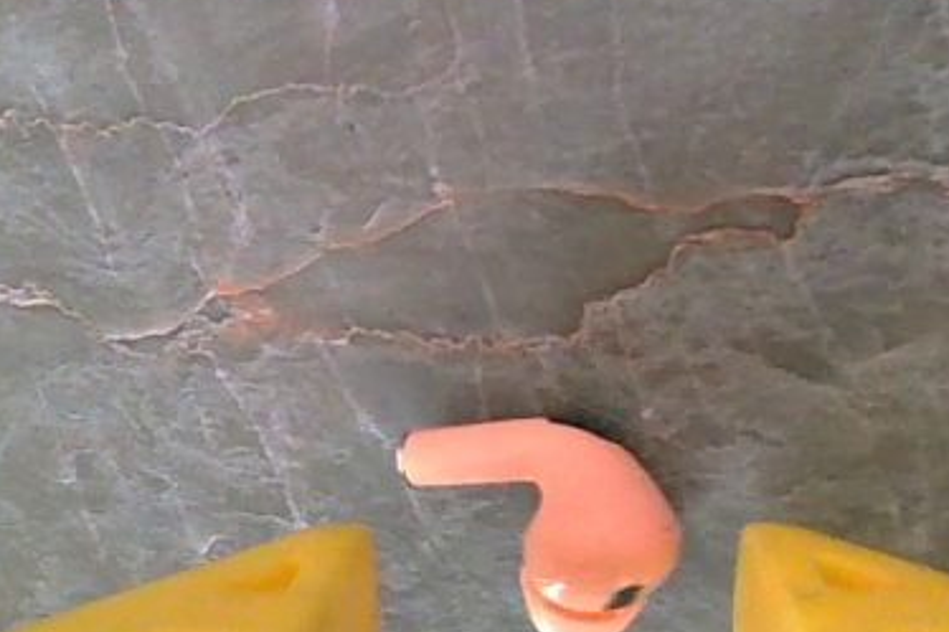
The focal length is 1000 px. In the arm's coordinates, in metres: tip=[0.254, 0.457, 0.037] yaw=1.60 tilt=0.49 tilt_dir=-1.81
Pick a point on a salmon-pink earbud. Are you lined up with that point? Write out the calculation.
Salmon-pink earbud: pixel (602, 534)
Where the gripper would land: (591, 525)
Gap right in the image ≈ 0.001 m
Gap up in the image ≈ -0.001 m
Image right, in the arm's axes = (cos(yaw), sin(yaw)) = (cos(1.60), sin(1.60)) = (-0.029, 1.000)
Image up, in the arm's axes = (-sin(yaw), cos(yaw)) = (-1.000, -0.029)
Move = gap right * image right + gap up * image up = 0.001 * (-0.029, 1.000) + (-0.001) * (-1.000, -0.029) = (0.001, 0.001) m
Goal = tip + move = (0.254, 0.457) + (0.001, 0.001) = (0.255, 0.458) m
Distance to move = sqrt(0.001^2 + 0.001^2) = 0.001 m
Lined up (within 0.02 m)? 0.001 < 0.02, so yes
